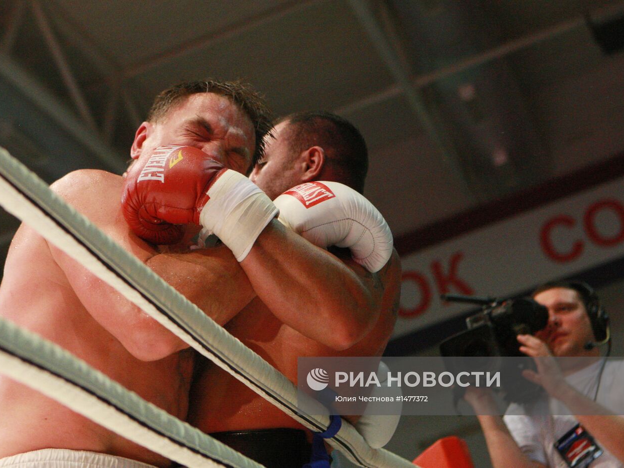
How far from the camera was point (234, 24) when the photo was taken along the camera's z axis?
4404mm

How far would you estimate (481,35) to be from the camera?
4.20m

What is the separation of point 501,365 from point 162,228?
150 centimetres

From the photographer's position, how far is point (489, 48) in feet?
14.3

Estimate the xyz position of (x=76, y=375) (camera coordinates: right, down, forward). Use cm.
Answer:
(-20, 12, 56)

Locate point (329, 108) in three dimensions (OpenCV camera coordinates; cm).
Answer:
(13, -95, 513)

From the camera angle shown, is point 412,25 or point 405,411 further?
point 412,25

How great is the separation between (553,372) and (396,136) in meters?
3.69

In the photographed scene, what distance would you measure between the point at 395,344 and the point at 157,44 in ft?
8.31

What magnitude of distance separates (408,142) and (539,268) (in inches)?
67.1

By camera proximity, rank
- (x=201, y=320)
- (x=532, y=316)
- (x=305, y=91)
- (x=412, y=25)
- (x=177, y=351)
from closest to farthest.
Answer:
(x=201, y=320), (x=177, y=351), (x=532, y=316), (x=412, y=25), (x=305, y=91)

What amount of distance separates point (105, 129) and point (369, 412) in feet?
11.8

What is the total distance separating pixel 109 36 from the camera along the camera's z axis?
14.3ft

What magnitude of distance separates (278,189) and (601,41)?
3758mm

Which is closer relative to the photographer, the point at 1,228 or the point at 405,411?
the point at 405,411

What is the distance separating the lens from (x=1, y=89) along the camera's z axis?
3656 millimetres

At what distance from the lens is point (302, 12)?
4414 millimetres

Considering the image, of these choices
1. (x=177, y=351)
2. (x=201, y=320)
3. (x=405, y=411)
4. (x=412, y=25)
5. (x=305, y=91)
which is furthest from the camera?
(x=305, y=91)

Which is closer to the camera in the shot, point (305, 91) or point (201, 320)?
point (201, 320)

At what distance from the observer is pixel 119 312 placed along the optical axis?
0.93 m

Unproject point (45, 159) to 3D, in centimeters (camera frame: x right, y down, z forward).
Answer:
(-167, -47, 421)

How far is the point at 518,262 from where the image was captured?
4.43m

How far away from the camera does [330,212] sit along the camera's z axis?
1.13 metres
